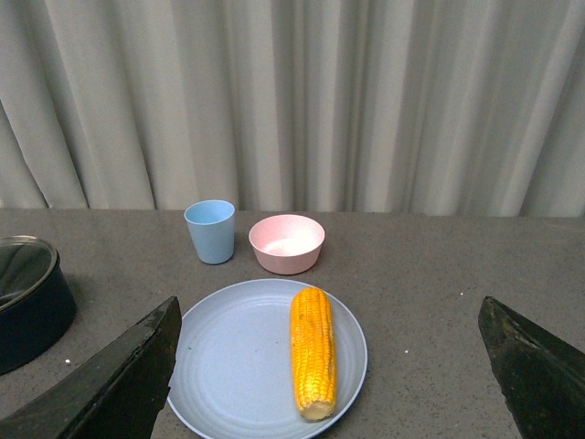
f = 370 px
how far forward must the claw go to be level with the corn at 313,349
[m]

0.182

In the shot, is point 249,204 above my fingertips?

yes

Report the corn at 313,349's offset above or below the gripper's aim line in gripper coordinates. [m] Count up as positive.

-0.229

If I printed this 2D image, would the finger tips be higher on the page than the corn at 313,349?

yes

